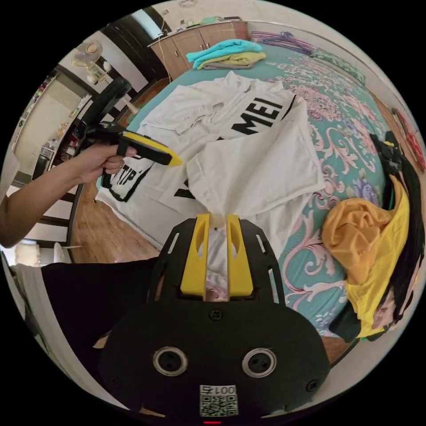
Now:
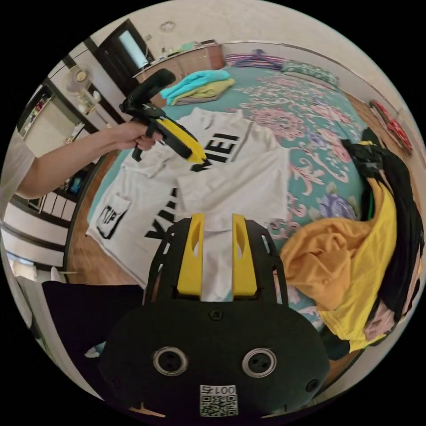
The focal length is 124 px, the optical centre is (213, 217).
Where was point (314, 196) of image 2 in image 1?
[350, 177]
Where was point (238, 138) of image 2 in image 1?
[281, 106]
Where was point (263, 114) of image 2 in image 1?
[302, 91]
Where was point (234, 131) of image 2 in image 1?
[276, 99]
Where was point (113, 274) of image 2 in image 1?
[120, 245]
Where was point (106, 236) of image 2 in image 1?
[122, 198]
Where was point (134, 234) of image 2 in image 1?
[159, 194]
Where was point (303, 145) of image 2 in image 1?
[340, 128]
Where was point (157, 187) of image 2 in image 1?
[189, 144]
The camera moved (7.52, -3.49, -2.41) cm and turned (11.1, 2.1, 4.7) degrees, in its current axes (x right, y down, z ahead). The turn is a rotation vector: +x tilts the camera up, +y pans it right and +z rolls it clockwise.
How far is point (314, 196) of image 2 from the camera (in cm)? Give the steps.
In image 1: (350, 177)
Lens distortion: too large to triangulate
Depth by eye ≈ 21.3 cm
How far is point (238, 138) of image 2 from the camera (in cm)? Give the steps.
In image 1: (281, 106)
Lens distortion: too large to triangulate
Depth by eye ≈ 29.6 cm
